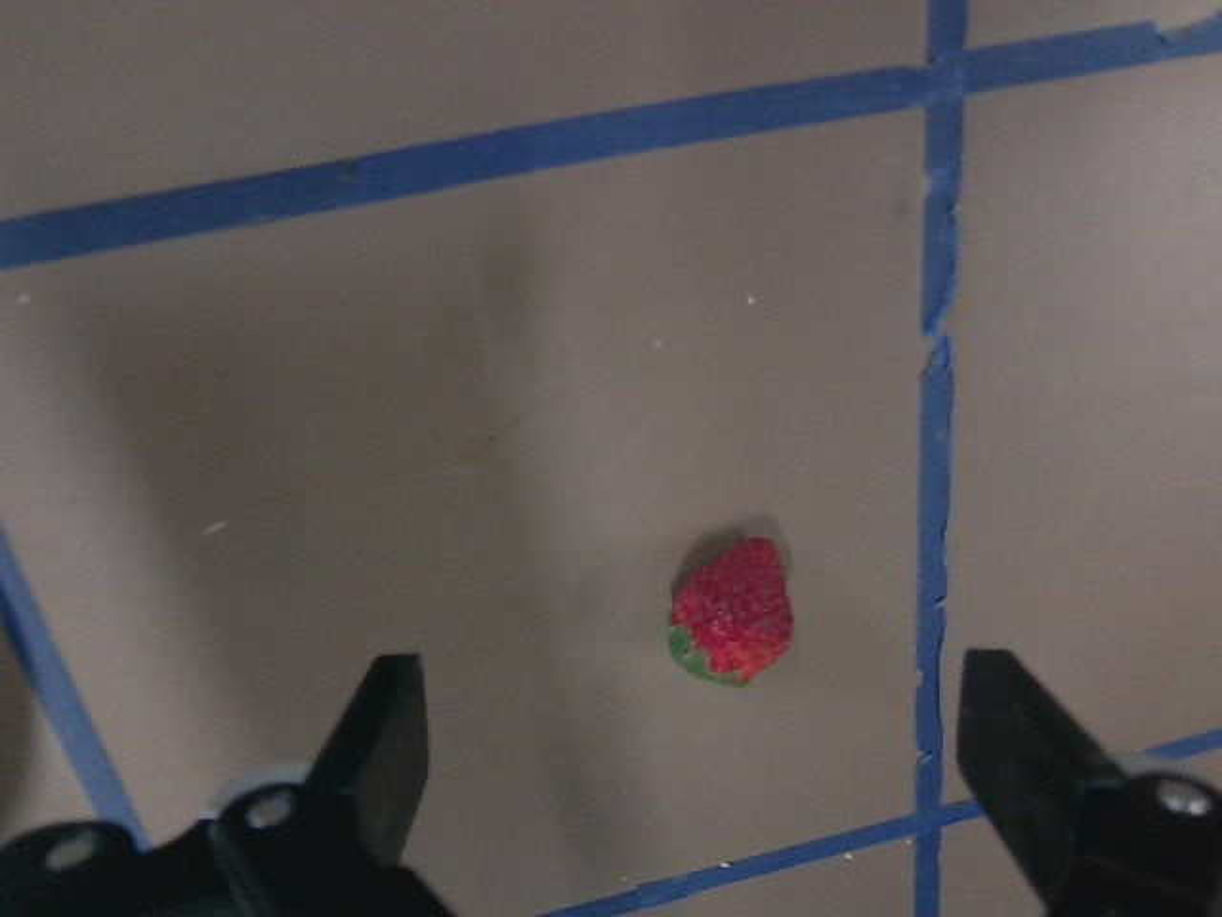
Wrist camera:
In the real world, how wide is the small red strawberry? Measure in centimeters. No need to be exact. 4 centimetres
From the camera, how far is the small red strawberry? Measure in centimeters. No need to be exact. 23 centimetres
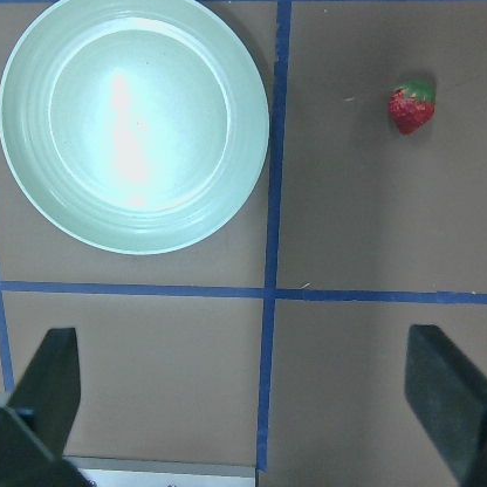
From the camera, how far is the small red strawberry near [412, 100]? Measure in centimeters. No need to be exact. 37 centimetres
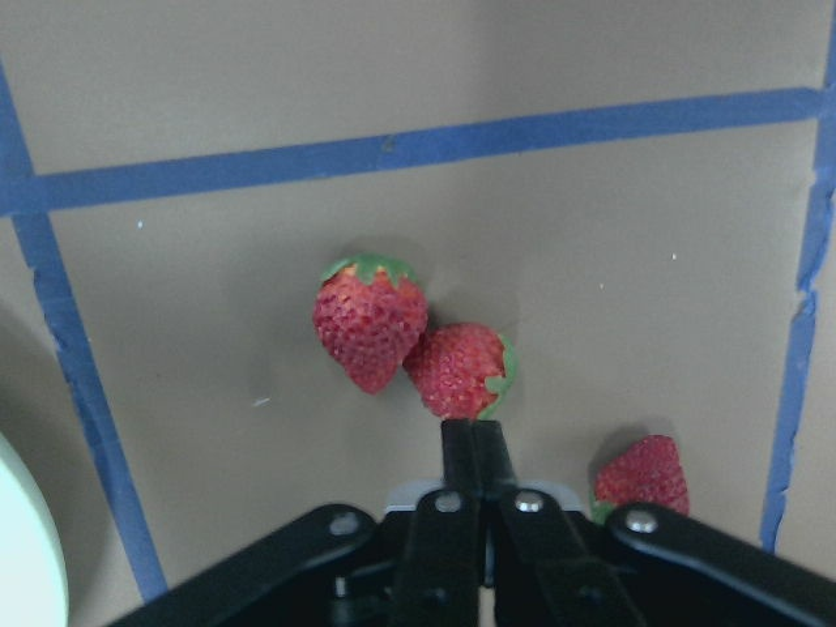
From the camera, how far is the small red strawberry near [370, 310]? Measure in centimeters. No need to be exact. 17 centimetres
